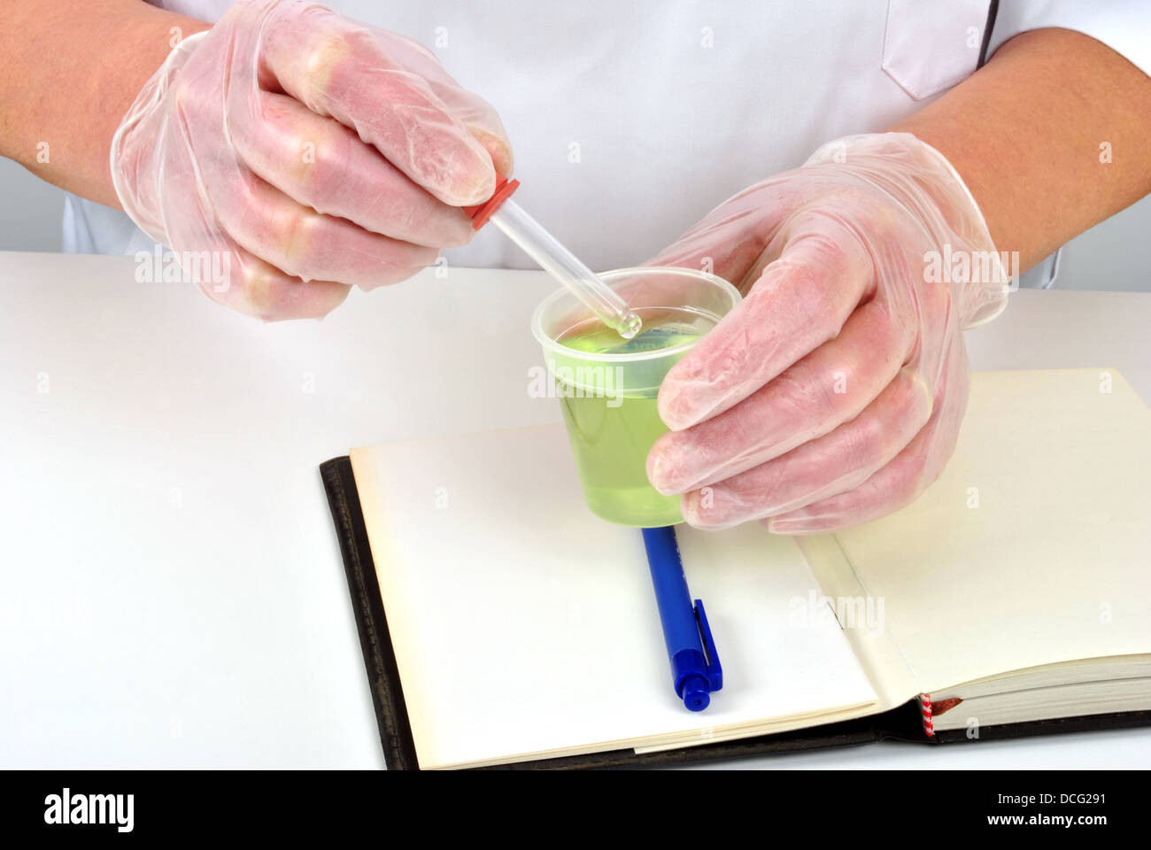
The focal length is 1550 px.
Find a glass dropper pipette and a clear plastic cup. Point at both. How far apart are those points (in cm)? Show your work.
Glass dropper pipette: at (553, 258), depth ≈ 44.5 cm
Clear plastic cup: at (624, 379), depth ≈ 42.7 cm
Offset in the image plane ≈ 4.0 cm
Depth offset = 44.5 - 42.7 = 1.8 cm
Total distance = √(offset in the image plane² + depth offset²) = √(4.0² + 1.8²) = 4.4 cm
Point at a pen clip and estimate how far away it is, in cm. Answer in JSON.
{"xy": [709, 649], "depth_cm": 41.7}
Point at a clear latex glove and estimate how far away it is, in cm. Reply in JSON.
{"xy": [828, 341], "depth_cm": 44.0}
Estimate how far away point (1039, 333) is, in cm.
59.1
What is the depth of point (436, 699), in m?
0.415
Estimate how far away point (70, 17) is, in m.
0.586
